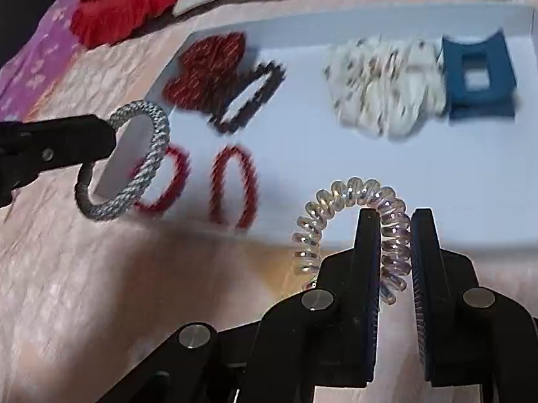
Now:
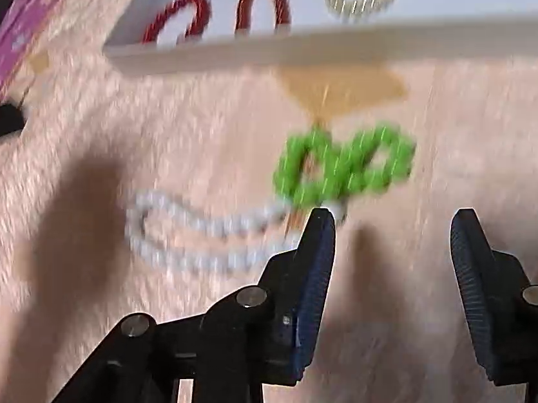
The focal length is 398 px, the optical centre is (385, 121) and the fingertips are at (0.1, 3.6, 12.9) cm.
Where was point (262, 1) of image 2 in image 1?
[233, 173]
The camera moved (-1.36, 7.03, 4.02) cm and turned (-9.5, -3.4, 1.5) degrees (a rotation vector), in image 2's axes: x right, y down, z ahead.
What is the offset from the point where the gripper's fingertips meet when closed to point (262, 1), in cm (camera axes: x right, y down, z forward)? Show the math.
In image 1: (233, 173)
Lens distortion: too large to triangulate
Depth by eye: about 24.2 cm
Right of the camera: about -8.0 cm
Down from the camera: about -7.8 cm
From the fingertips = (right, down, depth) - fingertips = (-8.0, -7.8, 24.2) - (0.1, 3.6, 12.9) = (-8.1, -11.4, 11.3) cm
If I closed now, would that point be between the fingertips? no
